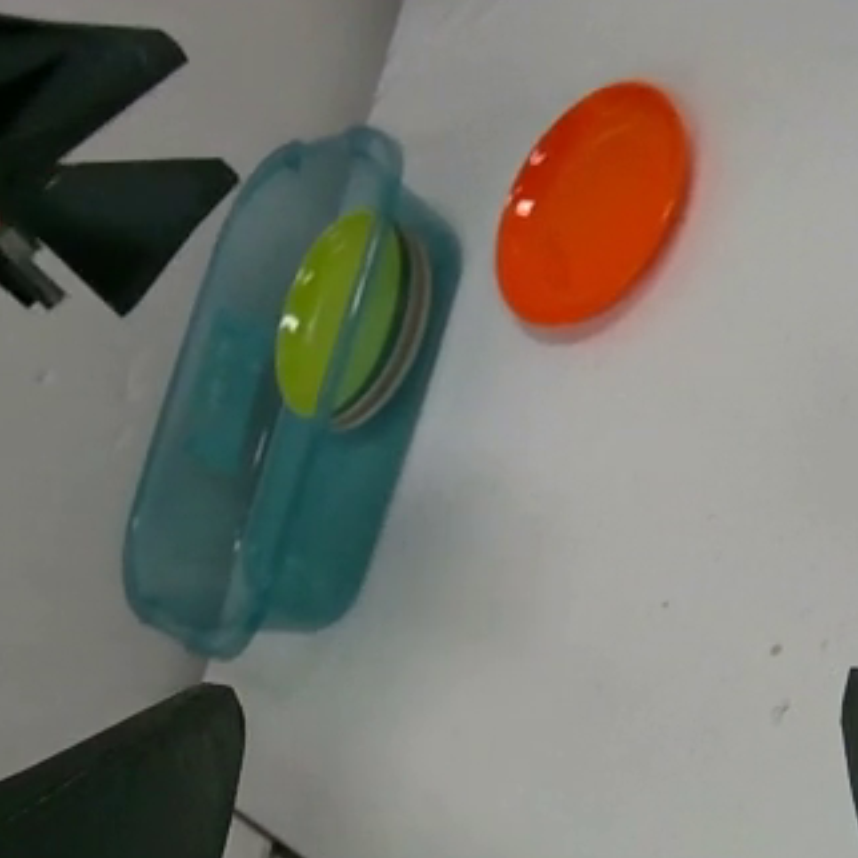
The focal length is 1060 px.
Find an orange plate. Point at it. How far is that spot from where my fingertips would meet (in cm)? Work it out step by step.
Where the fingertips would meet: pixel (541, 701), depth: about 14.9 cm
Orange plate: pixel (606, 182), depth: about 61.3 cm
Forward = object depth - fingertip depth = 61.3 - 14.9 = 46.4 cm
Right of the fingertips: about 2.2 cm
Down from the fingertips: about -24.2 cm
Distance = sqrt(forward^2 + right^2 + down^2) = sqrt(46.4^2 + 2.2^2 + (-24.2)^2) = 52.4 cm
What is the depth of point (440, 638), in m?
0.635
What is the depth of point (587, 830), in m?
0.516
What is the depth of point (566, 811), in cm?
52.9
